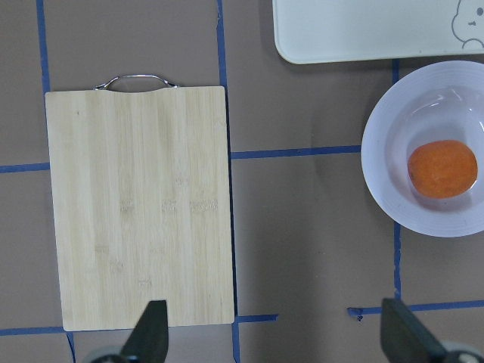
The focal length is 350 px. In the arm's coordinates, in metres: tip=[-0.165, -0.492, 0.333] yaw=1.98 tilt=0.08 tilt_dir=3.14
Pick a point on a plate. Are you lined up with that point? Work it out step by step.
Plate: pixel (435, 103)
Going straight down, the gripper lands at: (246, 214)
Error right in the image ≈ 0.257 m
Error up in the image ≈ 0.147 m
Image right, in the arm's axes = (cos(yaw), sin(yaw)) = (cos(1.98), sin(1.98)) = (-0.398, 0.917)
Image up, in the arm's axes = (-sin(yaw), cos(yaw)) = (-0.917, -0.398)
Move = error right · image right + error up · image up = 0.257 · (-0.398, 0.917) + 0.147 · (-0.917, -0.398) = (-0.237, 0.177) m
Goal = tip + move = (-0.165, -0.492) + (-0.237, 0.177) = (-0.402, -0.315) m
Distance to move = √((-0.237)² + 0.177²) = 0.296 m
Lined up (within 0.02 m)? 0.296 ≥ 0.02, so no
